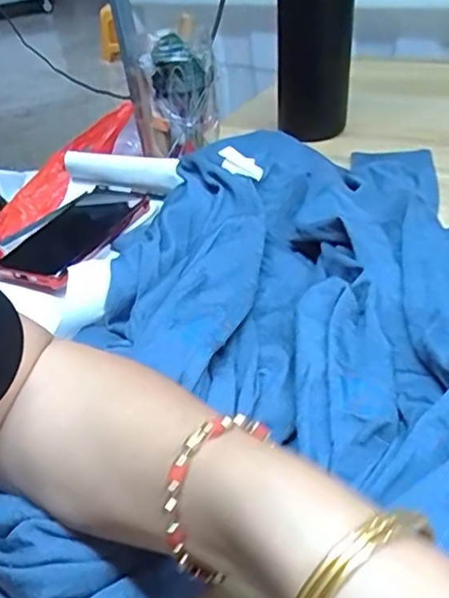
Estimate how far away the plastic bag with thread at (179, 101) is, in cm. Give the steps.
Edges: (167, 31), (197, 148)
Real size ~ 12.4 cm
Apparent size = sqrt((197 - 167)**2 + (148 - 31)**2) = 121 px
Focal length ~ 590 px
Depth = focal length * real size / apparent size = 590 * 12.4 / 121 = 60.5 cm
